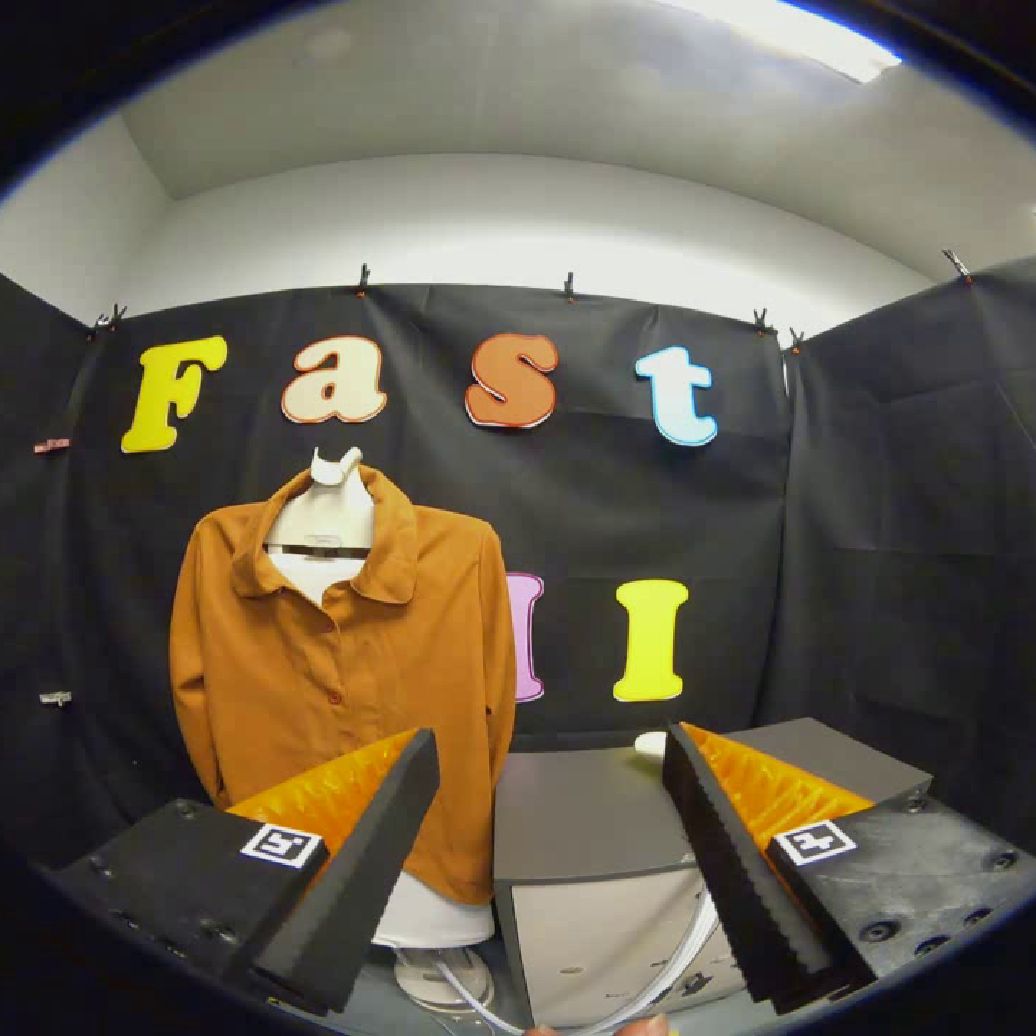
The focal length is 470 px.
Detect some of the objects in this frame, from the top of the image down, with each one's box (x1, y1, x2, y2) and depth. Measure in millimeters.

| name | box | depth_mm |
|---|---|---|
| black curtain | [60, 285, 790, 817] | 983 |
| yellow letter | [282, 335, 387, 423] | 855 |
| brown shirt | [170, 465, 515, 904] | 444 |
| pink letter | [506, 573, 544, 702] | 944 |
| yellow letter | [614, 580, 688, 702] | 999 |

